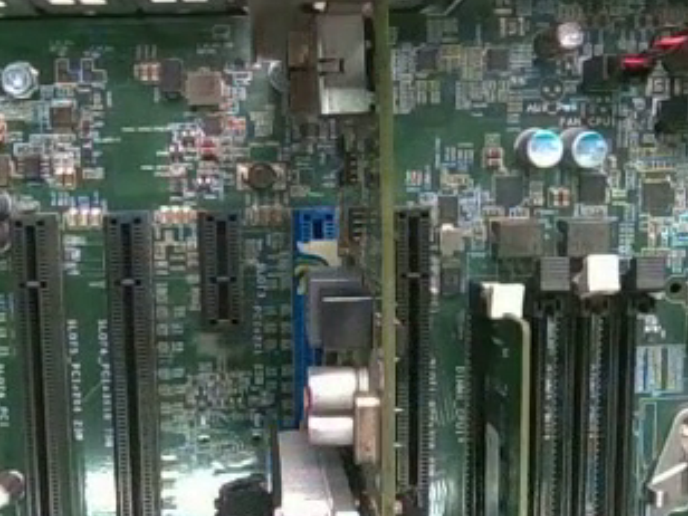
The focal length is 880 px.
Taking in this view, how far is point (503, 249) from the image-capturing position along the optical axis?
0.198m

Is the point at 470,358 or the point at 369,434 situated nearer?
the point at 369,434

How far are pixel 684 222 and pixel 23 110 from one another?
5.95 inches

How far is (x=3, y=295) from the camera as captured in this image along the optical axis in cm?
19.1

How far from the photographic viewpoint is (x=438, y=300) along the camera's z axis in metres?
0.202

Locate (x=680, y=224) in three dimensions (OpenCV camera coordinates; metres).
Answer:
(0.076, -0.008, 0.207)

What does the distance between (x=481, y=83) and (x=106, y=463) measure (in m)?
0.121

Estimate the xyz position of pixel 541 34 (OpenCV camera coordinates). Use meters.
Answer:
(0.043, -0.049, 0.197)

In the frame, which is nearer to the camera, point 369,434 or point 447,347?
point 369,434

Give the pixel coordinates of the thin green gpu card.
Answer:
(380,284)

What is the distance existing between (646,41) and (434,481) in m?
0.110

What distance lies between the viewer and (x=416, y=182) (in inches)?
7.87

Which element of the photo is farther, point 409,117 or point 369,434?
point 409,117

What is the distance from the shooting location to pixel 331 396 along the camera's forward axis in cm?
13.2

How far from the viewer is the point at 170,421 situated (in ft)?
0.654

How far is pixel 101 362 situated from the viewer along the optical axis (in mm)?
196

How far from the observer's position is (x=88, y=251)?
193 mm

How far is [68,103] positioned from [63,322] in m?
0.049
